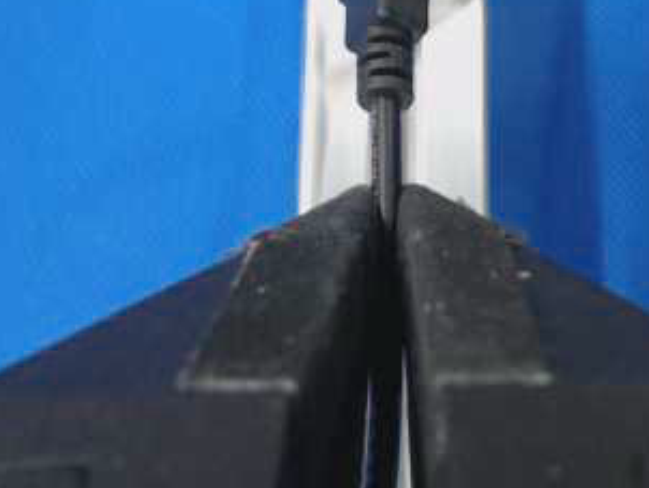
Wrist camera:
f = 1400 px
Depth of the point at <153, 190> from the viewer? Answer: ~24.2 centimeters.
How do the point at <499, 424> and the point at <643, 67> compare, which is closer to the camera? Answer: The point at <499, 424>.
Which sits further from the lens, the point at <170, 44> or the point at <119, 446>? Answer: The point at <170, 44>.
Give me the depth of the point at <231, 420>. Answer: ~9.0 centimeters.
